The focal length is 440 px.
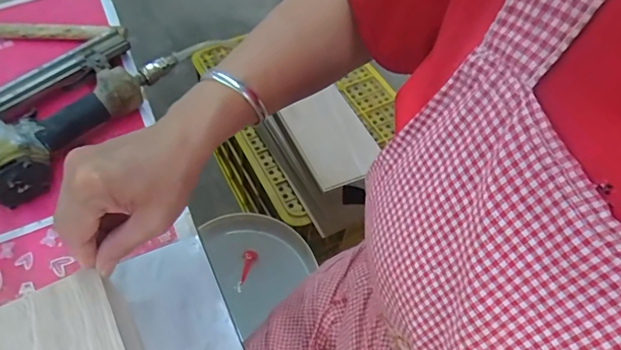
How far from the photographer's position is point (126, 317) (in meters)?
0.36

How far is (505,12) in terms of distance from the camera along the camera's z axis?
19.5 cm

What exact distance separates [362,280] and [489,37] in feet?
0.90

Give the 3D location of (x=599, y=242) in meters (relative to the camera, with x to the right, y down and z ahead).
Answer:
(0.099, 0.024, 0.165)

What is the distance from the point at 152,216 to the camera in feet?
0.96

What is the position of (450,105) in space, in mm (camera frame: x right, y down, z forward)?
(65, -33, 219)

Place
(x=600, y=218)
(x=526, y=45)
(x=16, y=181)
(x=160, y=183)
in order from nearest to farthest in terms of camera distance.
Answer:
1. (x=600, y=218)
2. (x=526, y=45)
3. (x=160, y=183)
4. (x=16, y=181)

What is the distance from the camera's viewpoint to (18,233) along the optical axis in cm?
41.7

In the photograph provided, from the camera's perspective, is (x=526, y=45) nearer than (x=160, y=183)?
Yes

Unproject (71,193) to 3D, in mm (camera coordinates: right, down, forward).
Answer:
(-151, 12, 258)

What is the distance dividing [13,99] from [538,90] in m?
0.53

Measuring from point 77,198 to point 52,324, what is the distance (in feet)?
0.31

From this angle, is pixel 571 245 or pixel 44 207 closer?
pixel 571 245

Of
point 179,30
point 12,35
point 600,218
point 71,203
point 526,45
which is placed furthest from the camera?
point 179,30

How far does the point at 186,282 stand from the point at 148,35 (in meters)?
1.41

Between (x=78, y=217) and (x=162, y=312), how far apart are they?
0.15 meters

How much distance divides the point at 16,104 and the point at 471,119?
0.50m

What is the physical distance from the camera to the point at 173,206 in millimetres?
298

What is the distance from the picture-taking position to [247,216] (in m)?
0.80

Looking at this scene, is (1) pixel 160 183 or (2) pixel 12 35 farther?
(2) pixel 12 35

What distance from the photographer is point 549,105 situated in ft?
0.57

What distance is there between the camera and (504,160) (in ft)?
0.60

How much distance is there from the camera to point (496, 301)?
186 millimetres
